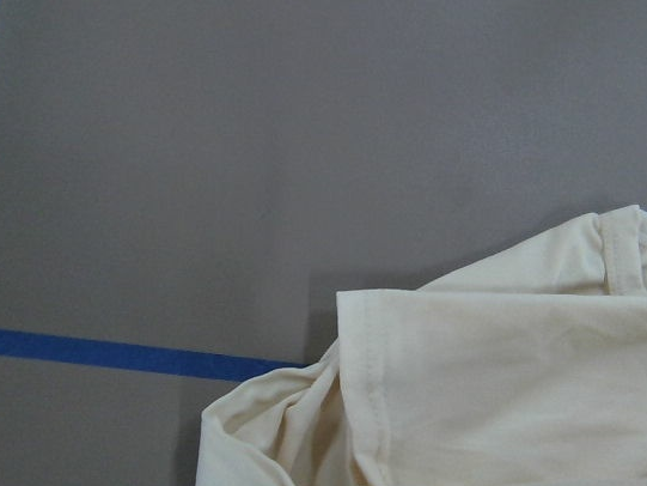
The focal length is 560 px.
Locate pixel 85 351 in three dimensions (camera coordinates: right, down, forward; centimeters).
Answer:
(-9.5, 4.3, 21.9)

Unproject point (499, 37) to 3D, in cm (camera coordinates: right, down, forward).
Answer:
(8.7, -10.2, 27.9)

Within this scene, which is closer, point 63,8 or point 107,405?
point 107,405

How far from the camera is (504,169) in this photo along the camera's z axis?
0.265m

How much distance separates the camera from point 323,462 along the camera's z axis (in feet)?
0.713

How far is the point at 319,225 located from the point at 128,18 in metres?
0.128

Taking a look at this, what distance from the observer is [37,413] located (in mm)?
211

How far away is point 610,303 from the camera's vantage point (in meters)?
0.246

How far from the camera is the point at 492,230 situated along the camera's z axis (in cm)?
25.8

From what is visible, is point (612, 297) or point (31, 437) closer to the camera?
point (31, 437)

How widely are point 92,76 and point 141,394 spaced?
139 millimetres

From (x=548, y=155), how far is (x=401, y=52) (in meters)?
0.086

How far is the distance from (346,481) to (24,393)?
13.0cm

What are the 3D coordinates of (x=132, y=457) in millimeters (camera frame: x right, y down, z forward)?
(-74, 83, 213)

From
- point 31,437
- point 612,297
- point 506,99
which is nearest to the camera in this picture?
point 31,437

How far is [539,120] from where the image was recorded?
0.273 meters

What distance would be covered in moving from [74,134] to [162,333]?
94 mm

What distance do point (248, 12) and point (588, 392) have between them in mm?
228

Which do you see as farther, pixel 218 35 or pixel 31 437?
pixel 218 35

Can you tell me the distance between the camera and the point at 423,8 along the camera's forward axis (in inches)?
10.86

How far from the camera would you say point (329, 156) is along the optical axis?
0.830 ft

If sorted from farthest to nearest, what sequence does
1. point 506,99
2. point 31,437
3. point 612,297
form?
point 506,99 > point 612,297 > point 31,437

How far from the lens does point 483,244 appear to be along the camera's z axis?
0.256m
